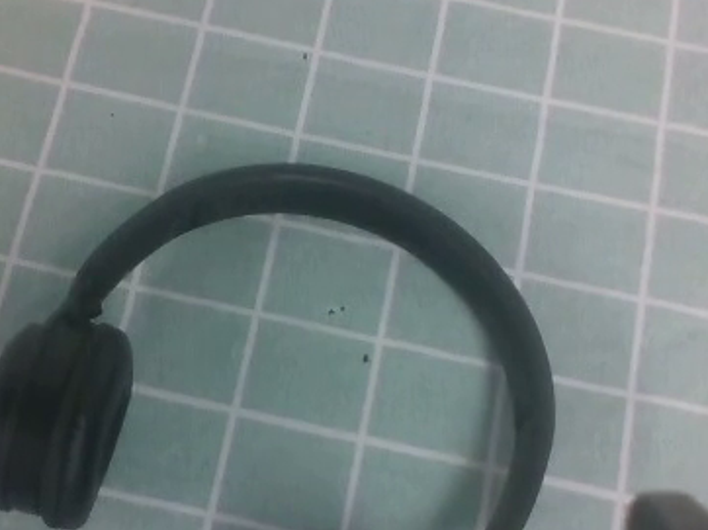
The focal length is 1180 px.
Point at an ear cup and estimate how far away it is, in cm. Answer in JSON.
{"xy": [57, 394], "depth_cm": 38.0}
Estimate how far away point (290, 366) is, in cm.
45.4
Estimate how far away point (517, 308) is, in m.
0.445
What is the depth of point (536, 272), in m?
0.475
